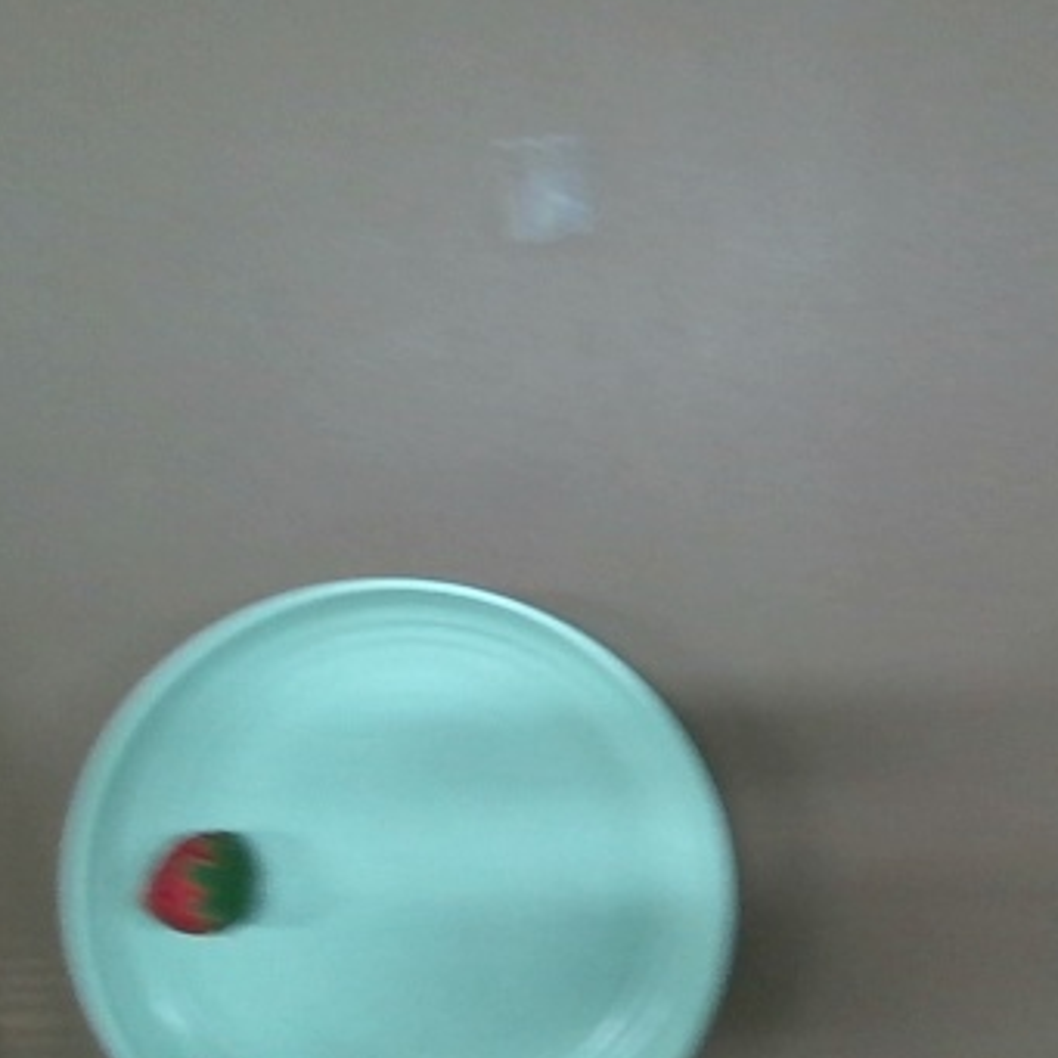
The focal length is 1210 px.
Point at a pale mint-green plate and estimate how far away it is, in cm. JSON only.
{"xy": [473, 981], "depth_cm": 38.6}
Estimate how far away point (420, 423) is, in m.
0.368
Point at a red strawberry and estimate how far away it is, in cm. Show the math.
Position in the image: (203, 882)
Endpoints: (150, 882), (255, 882)
Size in pixels = 255 - 150 = 105 px
Physical size ≈ 3.0 cm
Distance from the camera = focal length × physical size / size in pixels = 1210 × 3.0 / 105 = 34.6 cm
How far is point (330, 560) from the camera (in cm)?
37.3
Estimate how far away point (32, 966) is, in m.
0.384
